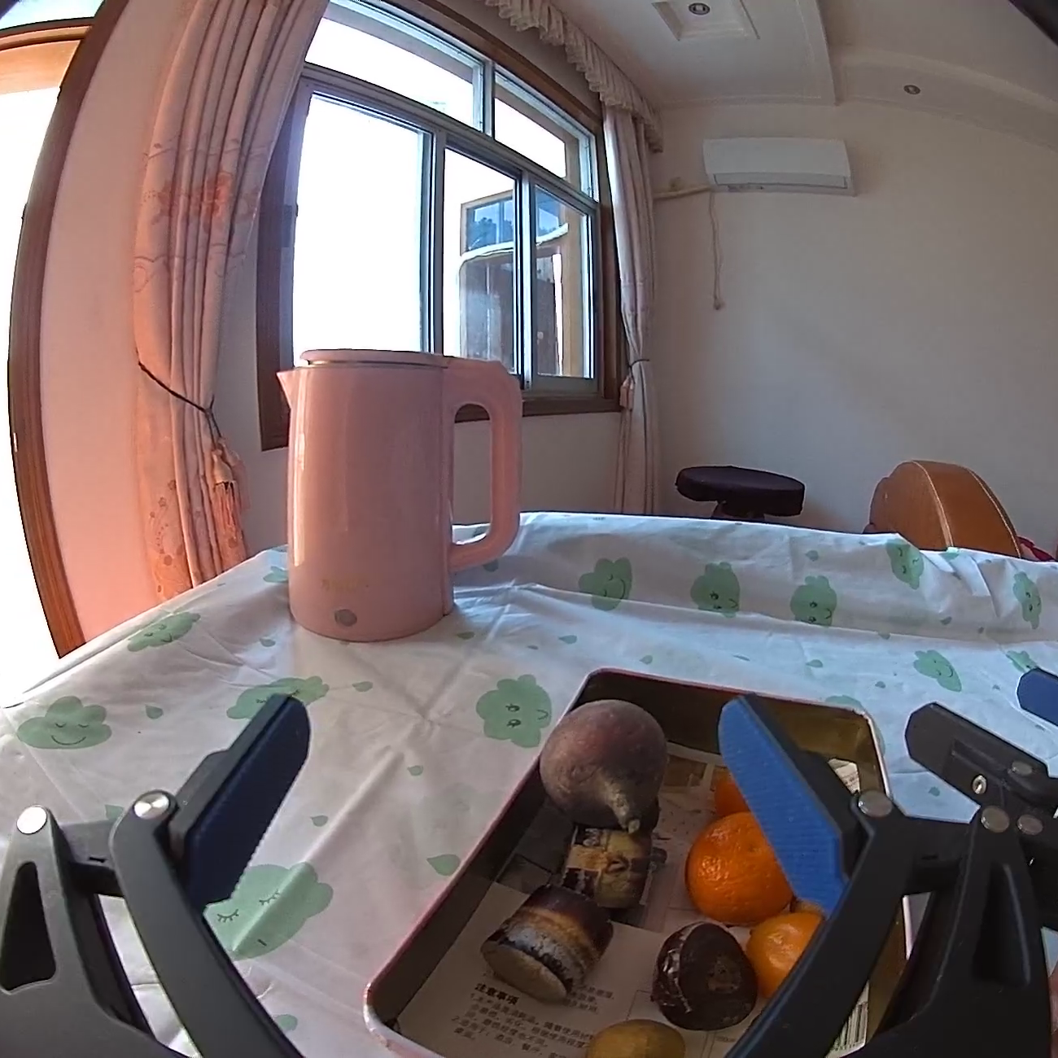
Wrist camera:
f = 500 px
Operator: To set a cup at the far left of the pair in the image, next to which object should it go, the pink kettle or the large brown fruit seen at (x=605, y=754)?
Robot: the pink kettle
Operator: If y increases upward from the bottom of the image, is the y of the pink kettle minus the y of the large brown fruit seen at (x=605, y=754) negative or positive?
Robot: positive
Operator: To fill a windowsill from end to end, which would you need a greater number of, the pink kettle or the large brown fruit seen at (x=605, y=754)?
Robot: the large brown fruit
Operator: Does the large brown fruit seen at (x=605, y=754) fail to be nearer the lens than the pink kettle?
Robot: no
Operator: As a shutter curtain closes across the frame starting from the right, which is hidden last, the pink kettle or the large brown fruit seen at (x=605, y=754)?
Robot: the pink kettle
Operator: Which of the large brown fruit seen at (x=605, y=754) or the pink kettle could a straight wire from the camera reach using the shorter length?
Robot: the large brown fruit
